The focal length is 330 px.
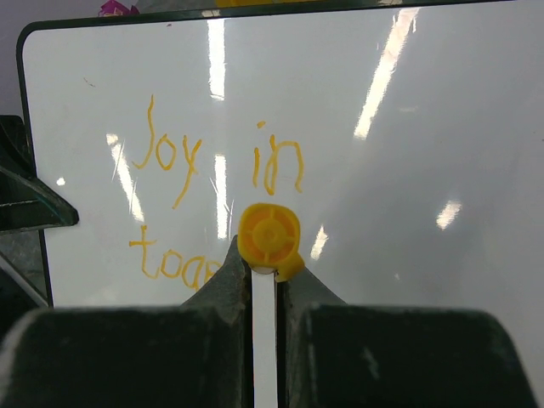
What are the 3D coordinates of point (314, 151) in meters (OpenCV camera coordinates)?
(0.026, -0.031, 0.195)

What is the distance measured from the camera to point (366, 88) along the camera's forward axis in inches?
7.00

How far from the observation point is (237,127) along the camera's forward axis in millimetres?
209

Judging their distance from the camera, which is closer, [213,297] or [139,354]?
[139,354]

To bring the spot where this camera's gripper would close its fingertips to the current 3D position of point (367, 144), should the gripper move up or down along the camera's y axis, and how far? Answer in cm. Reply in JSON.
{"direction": "up", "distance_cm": 5.2}

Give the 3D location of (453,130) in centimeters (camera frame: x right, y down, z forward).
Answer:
(9.3, -3.8, 16.8)

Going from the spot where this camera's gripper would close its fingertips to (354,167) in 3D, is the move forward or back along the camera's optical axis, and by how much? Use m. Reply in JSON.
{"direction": "forward", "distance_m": 0.039}

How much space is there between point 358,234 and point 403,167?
0.046m

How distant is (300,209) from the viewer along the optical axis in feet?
0.673

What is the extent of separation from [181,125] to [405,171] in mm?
144

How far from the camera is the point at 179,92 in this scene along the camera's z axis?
218mm

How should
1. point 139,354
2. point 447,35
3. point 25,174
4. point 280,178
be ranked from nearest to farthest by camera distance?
point 139,354, point 447,35, point 280,178, point 25,174

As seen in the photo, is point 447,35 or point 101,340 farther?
point 447,35

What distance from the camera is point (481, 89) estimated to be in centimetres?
16.0

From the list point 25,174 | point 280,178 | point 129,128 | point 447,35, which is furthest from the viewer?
point 25,174

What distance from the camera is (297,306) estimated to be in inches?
3.32

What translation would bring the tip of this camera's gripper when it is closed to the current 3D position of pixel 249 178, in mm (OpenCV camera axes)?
(-11, -35, 64)

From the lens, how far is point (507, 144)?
16.1 cm

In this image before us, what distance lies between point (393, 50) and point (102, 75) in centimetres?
19.6

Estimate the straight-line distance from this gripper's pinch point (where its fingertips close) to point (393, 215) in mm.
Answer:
81

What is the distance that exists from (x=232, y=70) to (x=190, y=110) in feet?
0.127

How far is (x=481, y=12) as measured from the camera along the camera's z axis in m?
0.154

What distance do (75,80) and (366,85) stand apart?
8.29 inches

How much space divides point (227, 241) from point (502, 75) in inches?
7.08

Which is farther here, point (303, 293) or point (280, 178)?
point (280, 178)

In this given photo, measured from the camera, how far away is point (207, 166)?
0.222 meters

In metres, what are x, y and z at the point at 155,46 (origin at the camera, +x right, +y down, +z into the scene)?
(-0.076, -0.104, 0.217)
